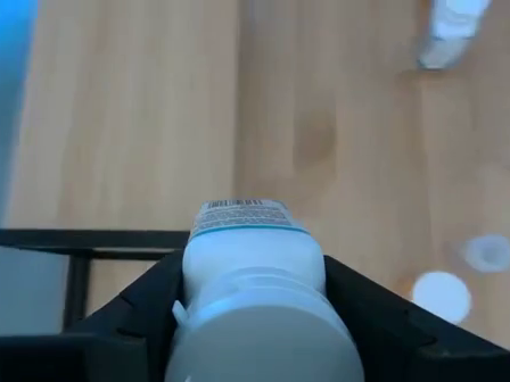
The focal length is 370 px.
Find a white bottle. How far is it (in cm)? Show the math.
Pixel: (445, 33)
Endpoints: (430, 27), (471, 38)
Size in pixels = sqrt((471 - 430)**2 + (38 - 27)**2) = 42 px
Real size ~ 4.3 cm
Depth = focal length * real size / size in pixels = 370 * 4.3 / 42 = 37.9 cm
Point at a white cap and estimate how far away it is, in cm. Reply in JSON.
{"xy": [441, 295], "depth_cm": 30.5}
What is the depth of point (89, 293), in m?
0.43
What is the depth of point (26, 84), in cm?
32.2
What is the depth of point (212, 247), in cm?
8.8
